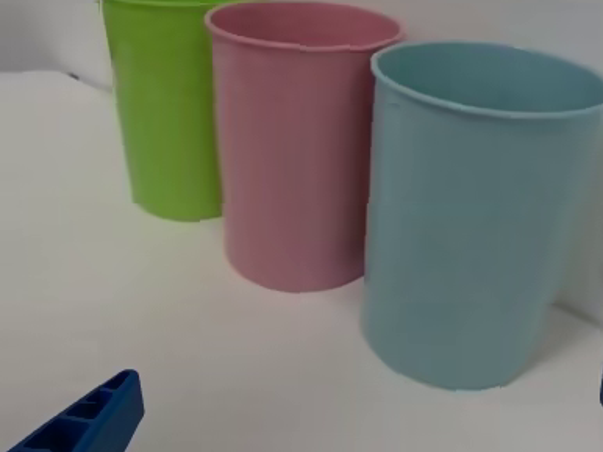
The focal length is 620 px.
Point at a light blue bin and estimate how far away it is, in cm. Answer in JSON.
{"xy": [477, 183], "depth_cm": 37.5}
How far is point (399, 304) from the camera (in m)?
0.450
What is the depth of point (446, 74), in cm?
48.8
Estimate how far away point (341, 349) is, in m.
0.483
